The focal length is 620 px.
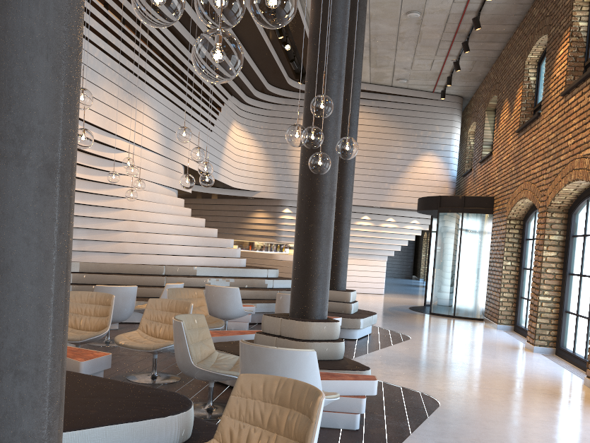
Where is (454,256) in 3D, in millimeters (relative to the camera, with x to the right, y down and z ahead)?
(3633, 810, 14200)

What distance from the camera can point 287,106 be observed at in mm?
18283

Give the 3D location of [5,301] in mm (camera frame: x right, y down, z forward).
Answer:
(-324, 89, 687)

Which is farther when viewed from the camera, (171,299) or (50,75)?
(171,299)

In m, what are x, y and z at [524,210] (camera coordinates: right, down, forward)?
(4.40, -0.21, 12.06)

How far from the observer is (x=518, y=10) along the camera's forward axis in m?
12.3

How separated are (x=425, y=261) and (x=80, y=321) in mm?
25294

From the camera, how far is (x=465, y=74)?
16.7m

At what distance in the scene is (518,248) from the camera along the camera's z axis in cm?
1241

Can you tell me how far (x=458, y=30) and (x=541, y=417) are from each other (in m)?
9.98

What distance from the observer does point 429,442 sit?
4.54 meters

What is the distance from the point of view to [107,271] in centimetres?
1002

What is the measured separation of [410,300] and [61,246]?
18.1 m

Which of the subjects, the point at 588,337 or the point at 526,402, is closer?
the point at 526,402

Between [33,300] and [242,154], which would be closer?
[33,300]

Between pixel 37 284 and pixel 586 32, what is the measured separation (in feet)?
33.0

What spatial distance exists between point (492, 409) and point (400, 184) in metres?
13.3

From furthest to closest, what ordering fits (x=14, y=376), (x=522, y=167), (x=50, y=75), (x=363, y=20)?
(x=522, y=167) > (x=363, y=20) > (x=50, y=75) > (x=14, y=376)

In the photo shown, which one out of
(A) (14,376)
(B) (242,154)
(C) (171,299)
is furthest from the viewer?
(B) (242,154)

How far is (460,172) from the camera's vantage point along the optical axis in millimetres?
20156

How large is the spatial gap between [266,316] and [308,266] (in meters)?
0.63

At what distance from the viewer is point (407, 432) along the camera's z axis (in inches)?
188

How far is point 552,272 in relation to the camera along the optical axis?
9.57 m
